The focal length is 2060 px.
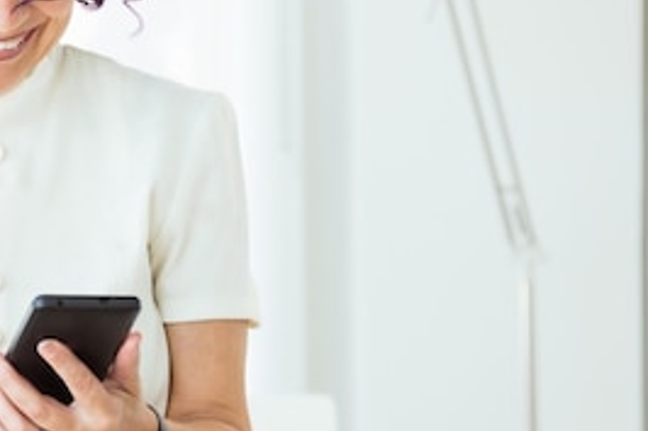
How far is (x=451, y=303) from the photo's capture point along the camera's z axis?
162 inches

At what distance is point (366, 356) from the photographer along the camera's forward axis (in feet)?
13.4

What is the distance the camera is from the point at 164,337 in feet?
5.08

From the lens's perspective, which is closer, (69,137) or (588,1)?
(69,137)

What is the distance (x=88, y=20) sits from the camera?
13.1 ft

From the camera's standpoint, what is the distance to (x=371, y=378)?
13.5 feet

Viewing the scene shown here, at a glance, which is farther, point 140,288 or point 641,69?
point 641,69

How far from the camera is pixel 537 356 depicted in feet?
13.7

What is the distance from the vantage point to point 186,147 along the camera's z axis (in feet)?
5.05

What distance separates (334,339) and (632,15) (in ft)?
2.90

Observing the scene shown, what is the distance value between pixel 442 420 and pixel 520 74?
27.8 inches

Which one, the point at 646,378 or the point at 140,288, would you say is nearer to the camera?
the point at 140,288

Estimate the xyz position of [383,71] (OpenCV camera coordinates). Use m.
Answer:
(0.12, -0.28, 4.07)

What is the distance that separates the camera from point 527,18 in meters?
4.12

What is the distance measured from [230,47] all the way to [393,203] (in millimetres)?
446

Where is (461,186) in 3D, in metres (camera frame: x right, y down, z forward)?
(0.27, -0.06, 4.09)

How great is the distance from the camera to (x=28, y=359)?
1.36 meters

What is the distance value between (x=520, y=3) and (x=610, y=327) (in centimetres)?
67

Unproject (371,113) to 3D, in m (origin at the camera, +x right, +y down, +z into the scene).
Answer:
(0.09, -0.20, 4.08)

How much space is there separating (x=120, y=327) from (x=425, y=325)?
2.75 metres

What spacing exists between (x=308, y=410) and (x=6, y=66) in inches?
71.4
